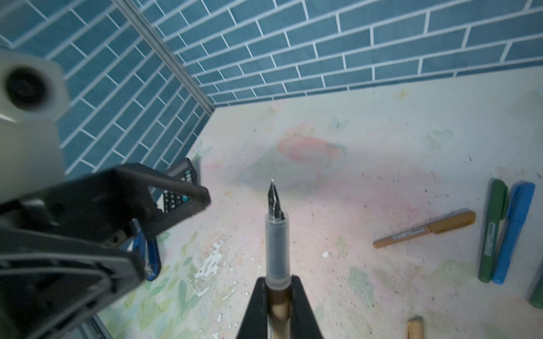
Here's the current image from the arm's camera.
(1) Depth estimate for the surface at (446, 23), please. (in centimeters)
Solution: about 34.3 cm
(2) Range to the tan pen at (277, 243) (centimeters)?
Solution: about 8.1 cm
(3) Give the depth of the surface at (418, 323) relative to the camera. (in centimeters)
Solution: about 23.7 cm
(4) Which is closer: the surface at (463, 17), the surface at (419, 290)?
Solution: the surface at (419, 290)
(5) Determine whether the surface at (132, 188) is positioned farther from the camera than the surface at (159, 107). Answer yes or no.
Solution: no
(6) From where this photo was taken, how far away is the surface at (137, 11) (centimeters)?
Solution: about 56.2 cm
(7) Find the distance between the surface at (132, 188) and the surface at (446, 23). (in centimeters)
Solution: about 53.2 cm
